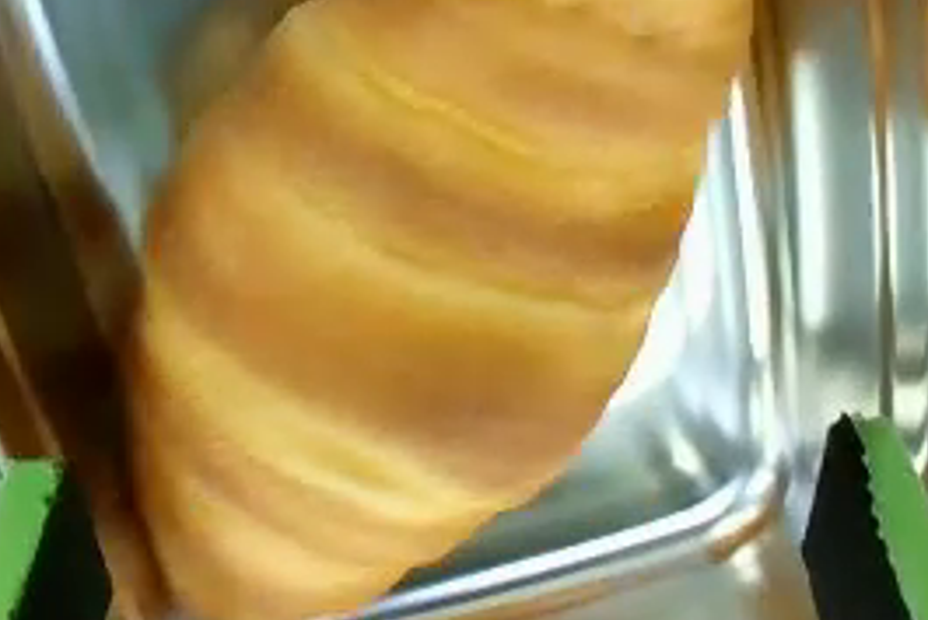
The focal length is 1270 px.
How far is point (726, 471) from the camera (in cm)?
22.8
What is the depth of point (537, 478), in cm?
16.2
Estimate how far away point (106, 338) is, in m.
0.192
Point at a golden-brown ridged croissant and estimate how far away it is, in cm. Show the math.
Location: (414, 232)
Edge pixels: (219, 96), (648, 311)
Span in the image = √((648 − 219)² + (311 − 96)²) = 480 px
True span ≈ 6.2 cm
Distance = focal length × true span ÷ span in the image = 1270 × 6.2 ÷ 480 = 16.4 cm
